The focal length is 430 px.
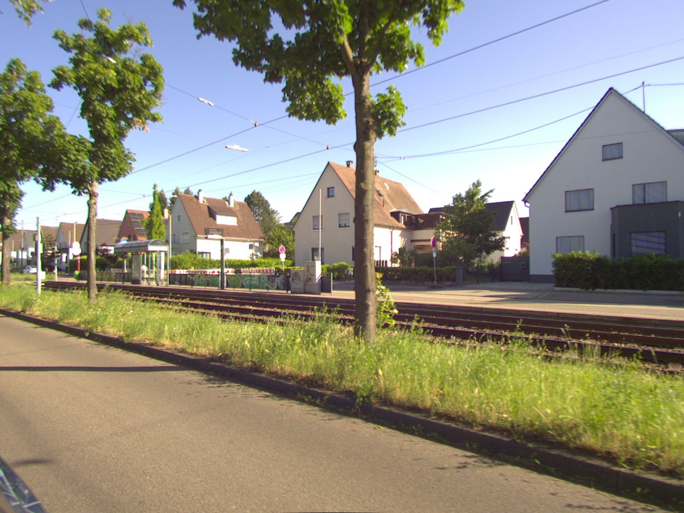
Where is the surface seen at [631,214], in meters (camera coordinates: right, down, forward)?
(15.97, -2.24, 23.77)

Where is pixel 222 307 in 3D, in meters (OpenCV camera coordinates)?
(-4.76, 1.96, 16.82)

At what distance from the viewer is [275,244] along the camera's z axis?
202 ft

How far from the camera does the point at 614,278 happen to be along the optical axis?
20.6 m

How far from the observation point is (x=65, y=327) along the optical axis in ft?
32.7

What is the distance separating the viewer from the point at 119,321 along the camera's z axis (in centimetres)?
1074

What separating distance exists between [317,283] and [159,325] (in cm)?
952

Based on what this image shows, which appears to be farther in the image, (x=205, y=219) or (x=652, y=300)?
(x=205, y=219)

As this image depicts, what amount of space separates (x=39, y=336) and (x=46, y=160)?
649cm

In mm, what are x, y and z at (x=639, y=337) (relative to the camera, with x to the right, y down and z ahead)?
(6233, 1661, 9058)

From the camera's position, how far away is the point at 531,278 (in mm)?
29486

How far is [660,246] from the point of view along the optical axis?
75.7 feet

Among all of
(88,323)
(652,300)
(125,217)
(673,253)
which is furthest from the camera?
(125,217)

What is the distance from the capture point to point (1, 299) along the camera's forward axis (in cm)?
1668

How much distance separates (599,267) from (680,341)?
14.6 meters

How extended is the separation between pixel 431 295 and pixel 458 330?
1276cm

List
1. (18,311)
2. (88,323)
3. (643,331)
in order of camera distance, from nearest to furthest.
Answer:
(643,331), (88,323), (18,311)

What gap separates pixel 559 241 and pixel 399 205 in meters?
21.0

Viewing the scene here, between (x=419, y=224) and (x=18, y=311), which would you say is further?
(x=419, y=224)

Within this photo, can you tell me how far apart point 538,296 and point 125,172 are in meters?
18.4

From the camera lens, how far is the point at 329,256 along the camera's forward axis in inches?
1591

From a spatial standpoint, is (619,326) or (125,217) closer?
(619,326)

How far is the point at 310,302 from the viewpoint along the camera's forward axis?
16715 mm
